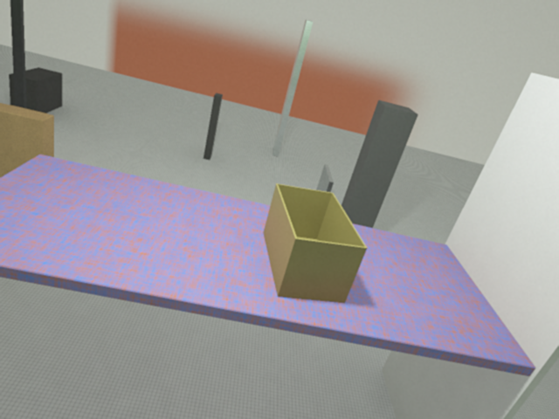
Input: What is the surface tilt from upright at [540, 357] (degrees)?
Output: About 0 deg
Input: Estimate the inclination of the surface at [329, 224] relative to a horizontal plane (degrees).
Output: About 90 deg
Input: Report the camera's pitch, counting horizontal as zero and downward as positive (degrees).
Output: About 25 deg
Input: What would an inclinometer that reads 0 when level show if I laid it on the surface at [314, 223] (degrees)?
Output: About 90 deg
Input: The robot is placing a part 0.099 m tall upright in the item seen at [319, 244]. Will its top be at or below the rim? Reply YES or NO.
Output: YES
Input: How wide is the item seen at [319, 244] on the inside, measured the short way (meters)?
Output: About 0.157 m
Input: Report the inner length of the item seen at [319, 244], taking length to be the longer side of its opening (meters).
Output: About 0.267 m
